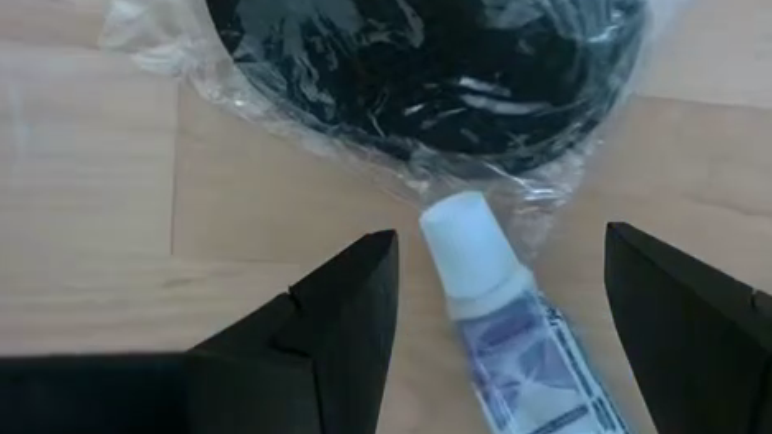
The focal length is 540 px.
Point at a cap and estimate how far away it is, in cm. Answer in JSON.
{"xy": [471, 250], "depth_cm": 11.3}
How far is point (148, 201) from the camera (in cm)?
12.5
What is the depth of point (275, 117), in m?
0.124
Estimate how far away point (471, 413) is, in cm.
13.4
